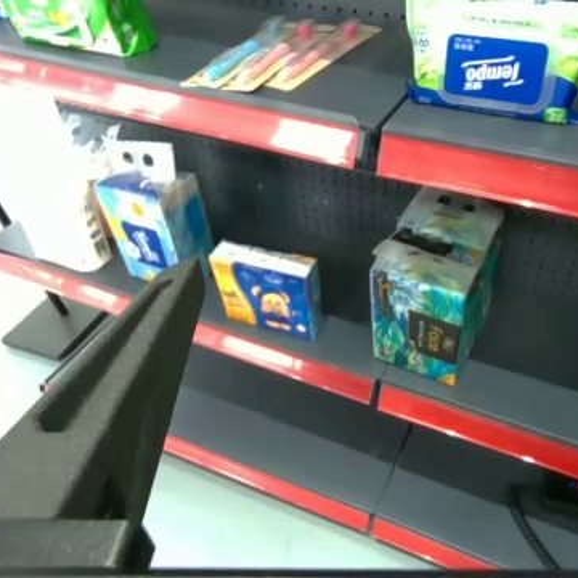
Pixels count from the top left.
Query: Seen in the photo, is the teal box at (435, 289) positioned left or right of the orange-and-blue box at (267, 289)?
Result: right
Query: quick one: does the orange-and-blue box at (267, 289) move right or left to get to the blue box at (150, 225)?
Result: left
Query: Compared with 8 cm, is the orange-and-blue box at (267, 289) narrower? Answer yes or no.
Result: no
